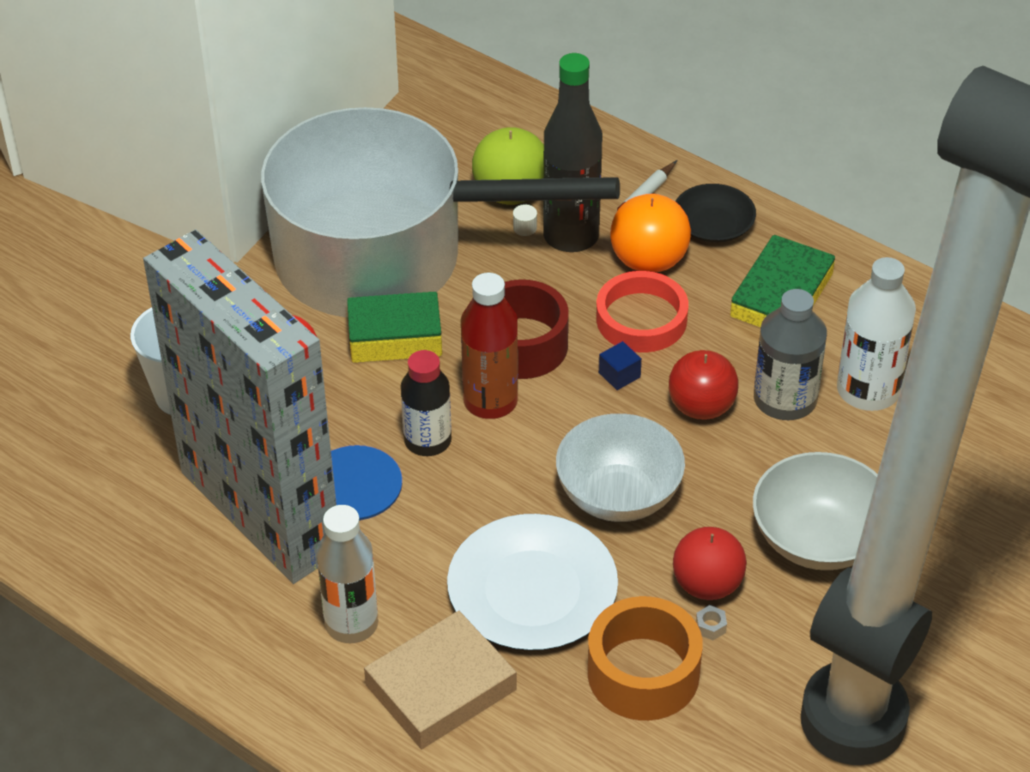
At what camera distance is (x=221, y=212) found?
226.1 centimetres

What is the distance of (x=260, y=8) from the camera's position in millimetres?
2164

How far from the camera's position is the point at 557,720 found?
192.3cm

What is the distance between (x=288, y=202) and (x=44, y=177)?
277mm

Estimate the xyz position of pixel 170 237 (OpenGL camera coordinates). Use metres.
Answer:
(-0.366, 0.158, -2.337)

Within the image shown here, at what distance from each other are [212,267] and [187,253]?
2.9 centimetres

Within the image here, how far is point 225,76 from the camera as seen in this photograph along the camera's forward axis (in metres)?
2.153

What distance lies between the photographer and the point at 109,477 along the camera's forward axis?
83.27 inches

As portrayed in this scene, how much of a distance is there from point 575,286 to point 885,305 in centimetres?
35.7

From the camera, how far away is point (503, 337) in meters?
2.084

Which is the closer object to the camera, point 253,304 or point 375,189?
point 253,304

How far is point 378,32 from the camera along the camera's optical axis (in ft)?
7.891

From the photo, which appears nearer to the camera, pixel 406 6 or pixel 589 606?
pixel 589 606

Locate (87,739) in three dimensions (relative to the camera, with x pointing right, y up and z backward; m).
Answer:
(-0.537, -0.444, -2.761)

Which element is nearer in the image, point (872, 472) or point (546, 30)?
point (872, 472)

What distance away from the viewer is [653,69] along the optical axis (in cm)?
364.8

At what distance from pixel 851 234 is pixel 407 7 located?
1.602 metres

